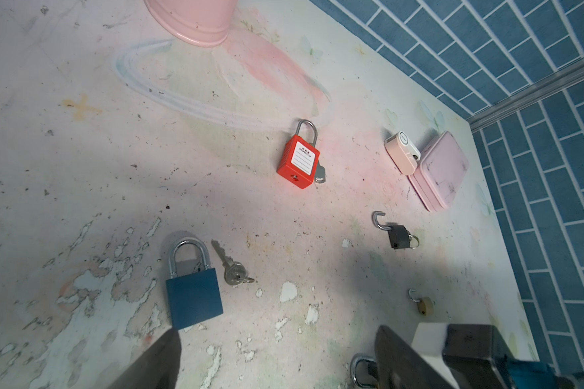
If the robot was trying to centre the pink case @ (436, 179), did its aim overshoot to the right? no
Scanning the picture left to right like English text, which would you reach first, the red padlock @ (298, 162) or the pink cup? the pink cup
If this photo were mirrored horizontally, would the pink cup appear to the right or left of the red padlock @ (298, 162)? right
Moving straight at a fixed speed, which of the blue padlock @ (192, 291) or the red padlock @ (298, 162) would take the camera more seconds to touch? the red padlock
